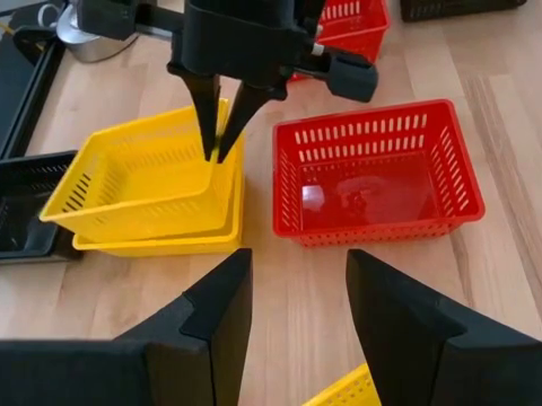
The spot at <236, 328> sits 7.8 cm from the camera.
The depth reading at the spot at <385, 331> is 7.9 cm.
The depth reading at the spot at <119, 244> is 30.9 cm.
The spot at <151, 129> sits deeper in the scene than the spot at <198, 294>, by 26.7 cm.
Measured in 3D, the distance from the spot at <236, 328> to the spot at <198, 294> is 1.1 cm.
